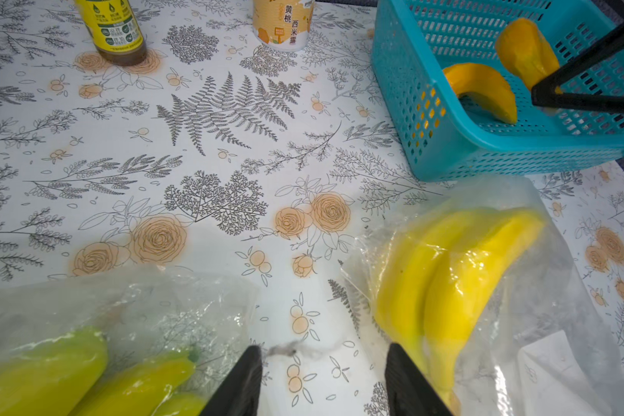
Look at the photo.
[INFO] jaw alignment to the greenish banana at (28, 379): left by 117 mm / down by 16 mm
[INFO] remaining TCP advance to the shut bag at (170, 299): 79 mm
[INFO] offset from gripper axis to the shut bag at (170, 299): left by 110 mm / down by 53 mm
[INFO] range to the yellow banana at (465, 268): 158 mm
